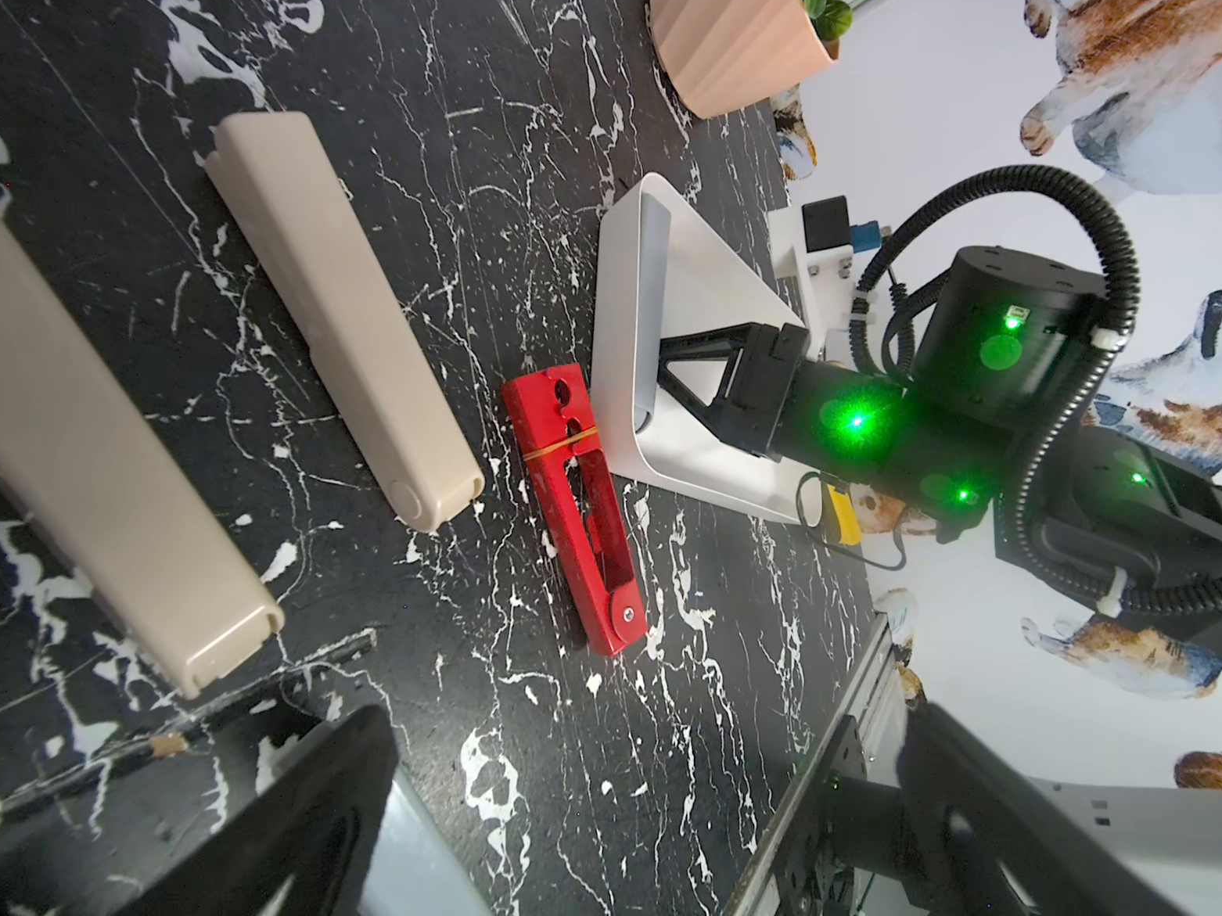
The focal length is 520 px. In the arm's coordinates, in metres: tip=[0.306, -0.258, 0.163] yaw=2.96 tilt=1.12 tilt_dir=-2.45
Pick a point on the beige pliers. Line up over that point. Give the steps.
Beige pliers: pixel (80, 433)
Where the gripper would land: (307, 673)
Error right in the image ≈ -0.072 m
Error up in the image ≈ 0.058 m
Image right, in the arm's axes = (cos(yaw), sin(yaw)) = (cos(2.96), sin(2.96)) = (-0.984, 0.181)
Image up, in the arm's axes = (-sin(yaw), cos(yaw)) = (-0.181, -0.984)
Move = error right × image right + error up × image up = -0.072 × (-0.984, 0.181) + 0.058 × (-0.181, -0.984) = (0.060, -0.070) m
New position = tip + move = (0.306, -0.258) + (0.060, -0.070) = (0.366, -0.328) m
Length of the move = √(0.060² + (-0.070)²) = 0.092 m
Lined up to begin with (within 0.02 m)? 0.092 ≥ 0.02, so no
